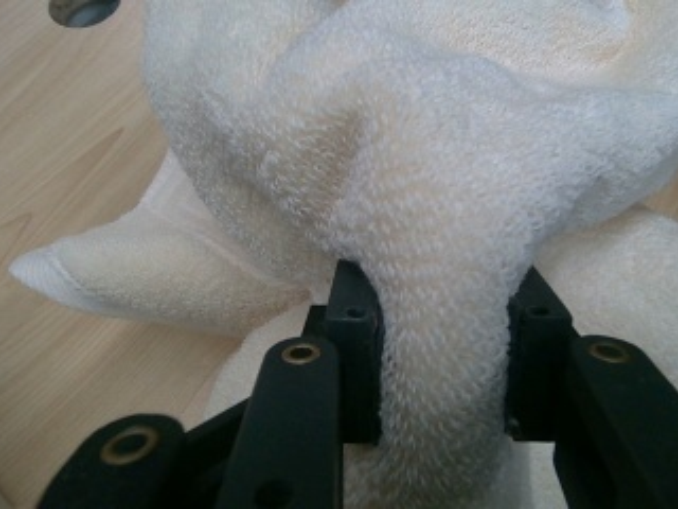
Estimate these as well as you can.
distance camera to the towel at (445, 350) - 8cm
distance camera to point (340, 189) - 10cm
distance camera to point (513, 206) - 8cm
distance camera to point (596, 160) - 9cm
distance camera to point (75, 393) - 24cm
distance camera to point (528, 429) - 8cm
